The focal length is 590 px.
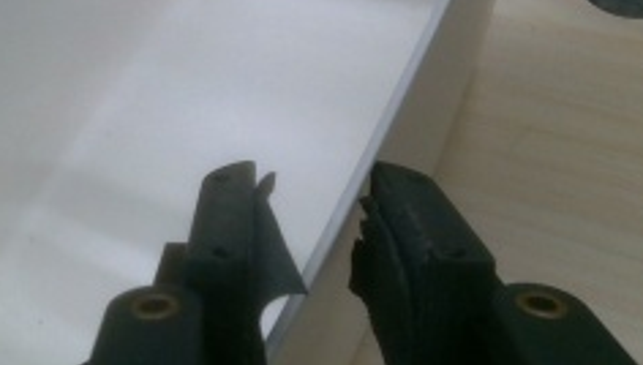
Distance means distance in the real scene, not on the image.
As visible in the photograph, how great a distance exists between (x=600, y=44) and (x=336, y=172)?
139 millimetres

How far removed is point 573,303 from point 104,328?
55mm

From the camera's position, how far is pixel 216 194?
3.60 inches

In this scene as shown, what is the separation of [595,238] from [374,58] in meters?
0.12

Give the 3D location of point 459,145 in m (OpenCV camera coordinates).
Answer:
(0.060, -0.016, 0.269)

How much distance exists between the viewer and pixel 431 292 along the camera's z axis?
7.5cm

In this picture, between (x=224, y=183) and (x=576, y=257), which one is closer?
(x=224, y=183)

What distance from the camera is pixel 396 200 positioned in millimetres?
90

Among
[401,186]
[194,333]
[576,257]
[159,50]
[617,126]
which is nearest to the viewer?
[194,333]

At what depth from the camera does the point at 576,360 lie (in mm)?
64

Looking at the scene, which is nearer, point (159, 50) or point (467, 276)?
point (467, 276)

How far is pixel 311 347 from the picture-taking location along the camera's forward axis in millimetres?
128

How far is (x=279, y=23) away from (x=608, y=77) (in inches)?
6.15

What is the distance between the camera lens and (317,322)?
115 millimetres

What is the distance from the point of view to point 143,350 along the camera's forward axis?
0.06m

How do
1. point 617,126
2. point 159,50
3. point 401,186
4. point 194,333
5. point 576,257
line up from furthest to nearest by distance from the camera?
point 159,50
point 617,126
point 576,257
point 401,186
point 194,333

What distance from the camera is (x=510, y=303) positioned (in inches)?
2.86

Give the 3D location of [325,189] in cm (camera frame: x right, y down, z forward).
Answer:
(0.1, 0.3, 25.9)

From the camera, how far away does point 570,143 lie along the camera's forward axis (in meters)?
0.27

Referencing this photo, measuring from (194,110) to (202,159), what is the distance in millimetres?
28

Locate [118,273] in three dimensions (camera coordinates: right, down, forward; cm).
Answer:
(-8.6, 3.9, 24.5)

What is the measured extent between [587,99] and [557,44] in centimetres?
3.2
